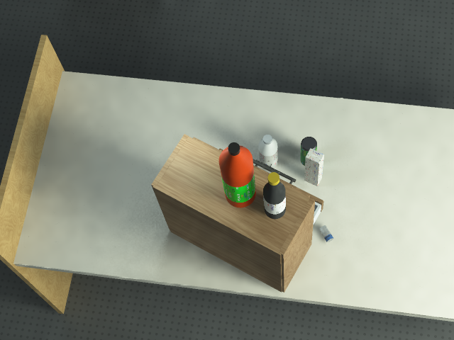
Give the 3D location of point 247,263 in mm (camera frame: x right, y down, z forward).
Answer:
(64, 287, 2562)

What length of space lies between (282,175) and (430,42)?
54.06 inches

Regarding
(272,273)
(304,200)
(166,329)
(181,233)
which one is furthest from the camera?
(166,329)

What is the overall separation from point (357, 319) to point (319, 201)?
81.7 cm

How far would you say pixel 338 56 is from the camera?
3.754 meters

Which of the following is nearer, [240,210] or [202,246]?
[240,210]

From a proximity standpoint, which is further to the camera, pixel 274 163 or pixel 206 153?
pixel 274 163

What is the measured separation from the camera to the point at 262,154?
2.729 metres

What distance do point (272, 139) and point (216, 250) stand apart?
40.3 cm

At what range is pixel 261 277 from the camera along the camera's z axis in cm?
262.6

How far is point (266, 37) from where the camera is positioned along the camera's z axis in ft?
12.526

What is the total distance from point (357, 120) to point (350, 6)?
3.769 ft

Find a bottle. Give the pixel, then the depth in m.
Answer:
(268, 151), 2.708 m

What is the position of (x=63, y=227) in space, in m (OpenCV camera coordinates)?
(-0.548, 0.194, 2.792)

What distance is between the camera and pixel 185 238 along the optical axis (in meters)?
2.725

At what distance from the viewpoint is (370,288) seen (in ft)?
8.661

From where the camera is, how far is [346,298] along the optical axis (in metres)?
2.633

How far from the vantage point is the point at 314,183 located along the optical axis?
2778 mm
